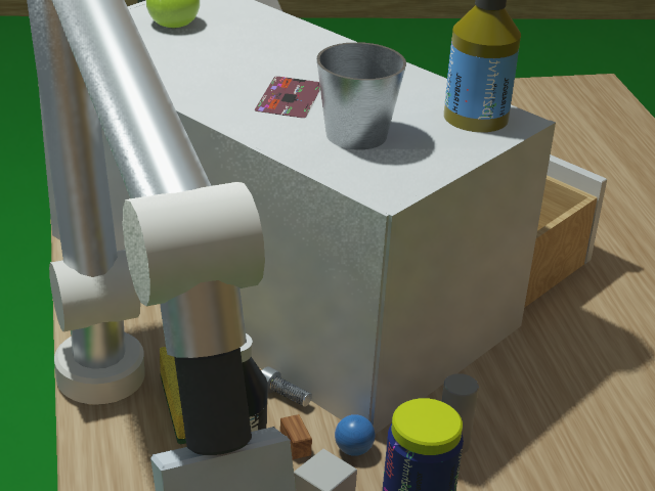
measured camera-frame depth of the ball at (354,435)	116.5 centimeters
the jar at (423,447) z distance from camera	104.0 centimeters
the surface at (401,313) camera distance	115.5 centimeters
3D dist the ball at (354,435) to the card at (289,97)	35.5 centimeters
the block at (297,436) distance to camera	117.3 centimeters
